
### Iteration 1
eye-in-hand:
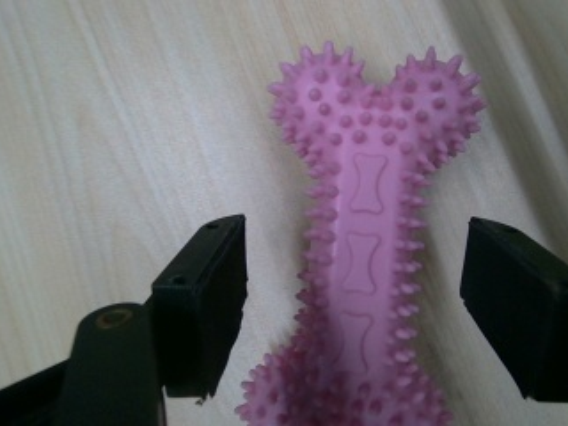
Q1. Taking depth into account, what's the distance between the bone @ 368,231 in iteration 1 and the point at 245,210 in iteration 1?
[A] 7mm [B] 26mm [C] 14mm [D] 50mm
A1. [D] 50mm


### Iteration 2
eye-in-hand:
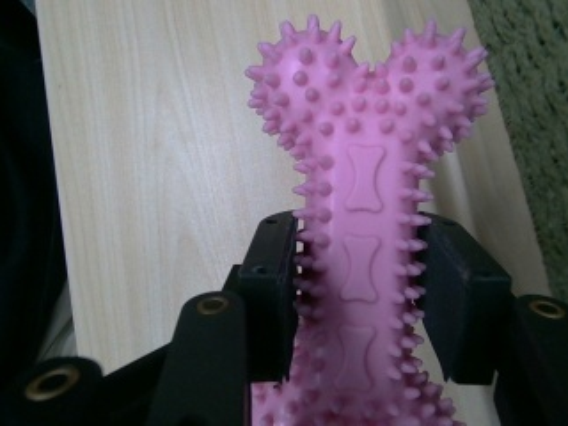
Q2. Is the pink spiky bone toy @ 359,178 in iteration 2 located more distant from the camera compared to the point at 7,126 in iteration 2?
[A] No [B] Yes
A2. [A] No


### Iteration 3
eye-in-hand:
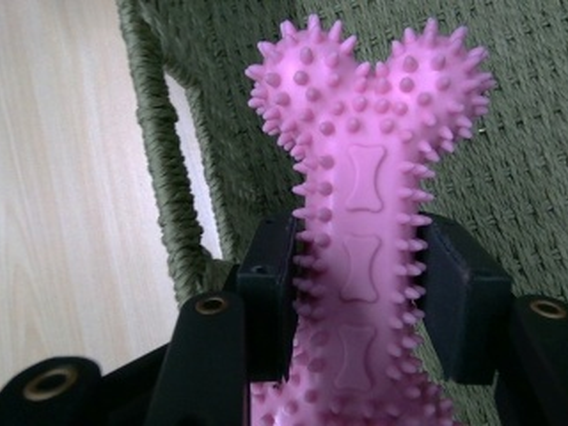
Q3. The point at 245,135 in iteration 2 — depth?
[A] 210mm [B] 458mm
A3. [A] 210mm

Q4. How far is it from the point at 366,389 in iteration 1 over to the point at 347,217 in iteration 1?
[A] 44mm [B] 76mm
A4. [A] 44mm

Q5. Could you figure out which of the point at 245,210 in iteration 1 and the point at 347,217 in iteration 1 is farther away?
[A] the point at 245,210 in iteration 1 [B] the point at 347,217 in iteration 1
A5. [A] the point at 245,210 in iteration 1

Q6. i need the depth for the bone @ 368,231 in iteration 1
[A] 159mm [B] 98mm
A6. [B] 98mm

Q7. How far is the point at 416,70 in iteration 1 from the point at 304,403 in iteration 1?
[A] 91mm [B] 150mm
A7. [A] 91mm

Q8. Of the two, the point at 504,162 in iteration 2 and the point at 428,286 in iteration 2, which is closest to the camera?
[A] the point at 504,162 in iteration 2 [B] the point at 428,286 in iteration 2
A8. [B] the point at 428,286 in iteration 2

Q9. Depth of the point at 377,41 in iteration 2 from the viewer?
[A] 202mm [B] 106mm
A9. [A] 202mm

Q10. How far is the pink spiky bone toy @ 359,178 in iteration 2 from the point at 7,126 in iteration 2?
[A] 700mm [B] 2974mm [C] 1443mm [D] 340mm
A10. [D] 340mm

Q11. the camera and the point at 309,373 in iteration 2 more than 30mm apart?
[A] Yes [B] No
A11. [A] Yes

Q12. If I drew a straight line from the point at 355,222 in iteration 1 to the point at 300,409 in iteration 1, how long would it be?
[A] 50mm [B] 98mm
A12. [A] 50mm

